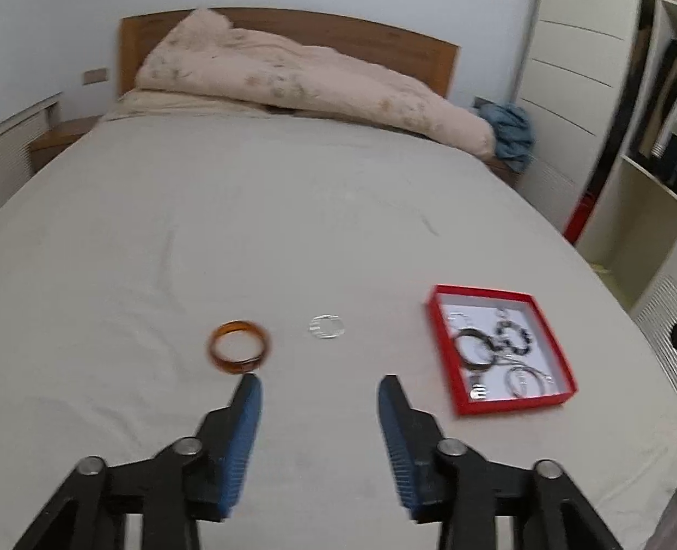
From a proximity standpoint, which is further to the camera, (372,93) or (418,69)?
(418,69)

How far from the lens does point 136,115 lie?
1124mm

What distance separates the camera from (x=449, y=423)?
13.77 inches

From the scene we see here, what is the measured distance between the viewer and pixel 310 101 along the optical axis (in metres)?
1.22

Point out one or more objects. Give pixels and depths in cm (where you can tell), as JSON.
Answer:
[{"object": "rumpled quilt", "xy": [311, 83], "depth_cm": 119.4}, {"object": "dark bangle", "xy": [474, 350]}, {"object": "amber bangle", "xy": [238, 346]}, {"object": "small silver ring", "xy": [327, 327]}, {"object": "wide bed", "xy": [285, 230], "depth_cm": 59.7}, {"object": "red box", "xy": [442, 350], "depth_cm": 43.2}]

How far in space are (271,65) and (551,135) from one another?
1492 millimetres

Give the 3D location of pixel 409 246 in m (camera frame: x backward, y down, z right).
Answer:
(-0.632, -0.054, 0.136)

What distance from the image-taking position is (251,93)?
1.18 metres

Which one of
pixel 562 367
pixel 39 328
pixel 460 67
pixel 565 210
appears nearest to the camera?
pixel 39 328

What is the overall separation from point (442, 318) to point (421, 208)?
406mm

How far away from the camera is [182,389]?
1.054 feet

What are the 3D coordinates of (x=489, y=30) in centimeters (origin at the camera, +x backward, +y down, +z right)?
(-144.7, -145.5, 91.2)

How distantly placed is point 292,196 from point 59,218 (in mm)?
523

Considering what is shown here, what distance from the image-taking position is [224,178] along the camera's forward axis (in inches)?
28.65

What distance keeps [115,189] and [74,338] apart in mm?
445

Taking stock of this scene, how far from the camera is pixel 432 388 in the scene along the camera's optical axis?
1.267 ft

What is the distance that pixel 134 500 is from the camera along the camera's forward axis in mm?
56

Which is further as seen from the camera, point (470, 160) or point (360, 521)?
point (470, 160)
